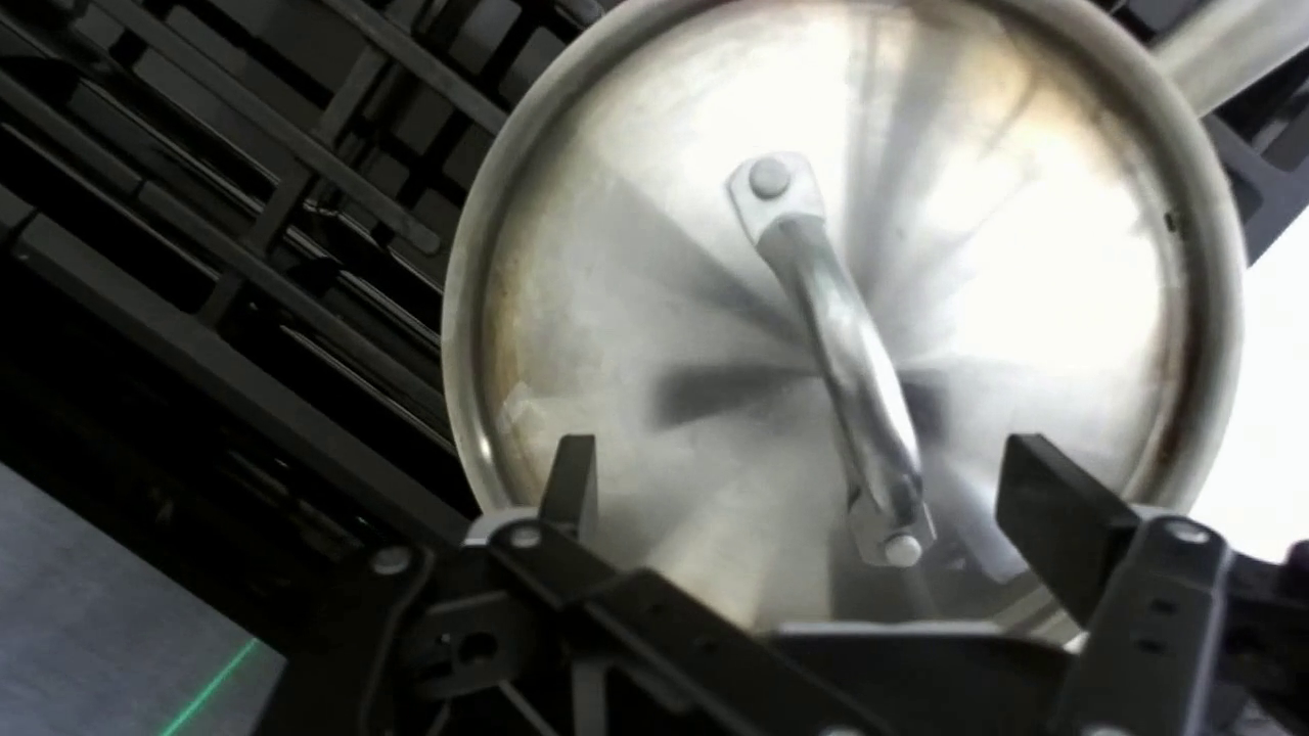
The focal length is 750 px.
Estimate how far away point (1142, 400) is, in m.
0.18
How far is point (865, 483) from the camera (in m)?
0.15
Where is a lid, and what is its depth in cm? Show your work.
Location: (1016, 197)
Edge pixels: (447, 313), (1236, 313)
Size in the image = 1236 - 447 = 789 px
Real size: about 18.7 cm
Distance = focal length * real size / size in the image = 750 * 18.7 / 789 = 17.8 cm
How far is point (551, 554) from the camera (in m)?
0.11
